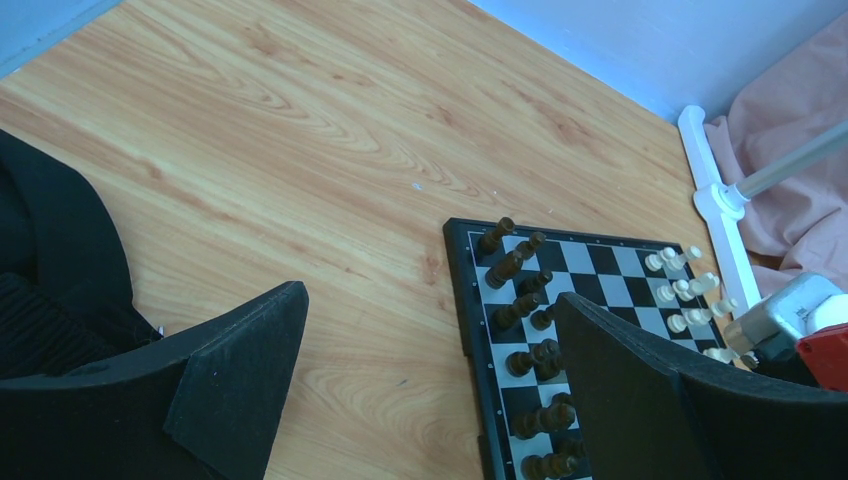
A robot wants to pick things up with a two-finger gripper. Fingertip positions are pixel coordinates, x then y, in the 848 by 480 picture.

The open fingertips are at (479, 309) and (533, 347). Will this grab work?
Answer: No

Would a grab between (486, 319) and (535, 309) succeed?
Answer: Yes

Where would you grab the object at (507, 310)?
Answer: [[480, 313], [541, 315]]

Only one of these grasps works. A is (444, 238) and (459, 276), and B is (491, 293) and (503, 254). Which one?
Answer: B

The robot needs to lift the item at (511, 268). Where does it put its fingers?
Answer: [[482, 257], [514, 293]]

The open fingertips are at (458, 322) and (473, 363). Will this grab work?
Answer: No

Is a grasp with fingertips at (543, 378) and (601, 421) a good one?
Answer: No

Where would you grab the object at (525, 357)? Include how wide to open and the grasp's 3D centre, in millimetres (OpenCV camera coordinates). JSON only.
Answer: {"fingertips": [[494, 339], [552, 386]], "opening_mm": 51, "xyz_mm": [64, 82, 299]}

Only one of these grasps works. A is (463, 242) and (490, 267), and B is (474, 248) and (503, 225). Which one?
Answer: B

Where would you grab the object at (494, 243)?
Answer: [[475, 224], [508, 255]]

